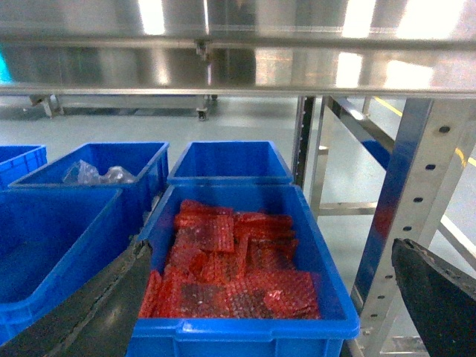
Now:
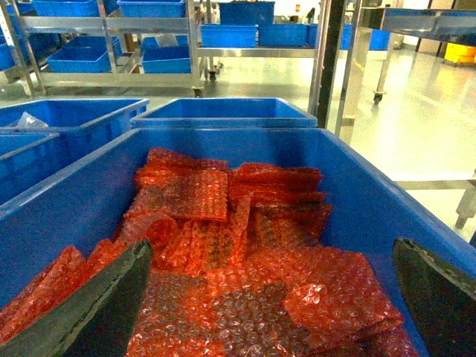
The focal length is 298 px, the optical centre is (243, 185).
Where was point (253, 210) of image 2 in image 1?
[250, 243]
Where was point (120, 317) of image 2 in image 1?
on the gripper
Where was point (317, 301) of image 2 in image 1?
[278, 298]
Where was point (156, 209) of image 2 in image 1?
[191, 244]
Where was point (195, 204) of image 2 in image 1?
[215, 241]
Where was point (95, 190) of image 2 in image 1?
[158, 235]
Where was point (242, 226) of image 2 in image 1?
[242, 256]
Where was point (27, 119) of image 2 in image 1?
[83, 165]
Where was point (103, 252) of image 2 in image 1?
[173, 274]
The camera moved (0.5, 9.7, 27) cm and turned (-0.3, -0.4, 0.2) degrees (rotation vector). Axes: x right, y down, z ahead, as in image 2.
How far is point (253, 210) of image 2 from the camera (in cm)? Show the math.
Match in image 1: (250, 243)
Lens distortion: small
Corrected for the turn = (250, 243) rotated by (0.3, 0.4, -0.2) degrees = (252, 241)
Disparity in y = 241 - 210 = 31 px
Pixels from centre = 241 - 185 = 56 px
Depth = (focal length * move down - pixels from centre * move ahead) / disparity = (298 * 9.7 - 56 * 27) / 31 = (2890.6 - 1512) / 31 = 1378.6 / 31 = 44.5 cm
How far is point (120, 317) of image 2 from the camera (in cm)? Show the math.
Match in image 1: it moves with the camera, so can't triangulate
Depth: about 8.0 cm
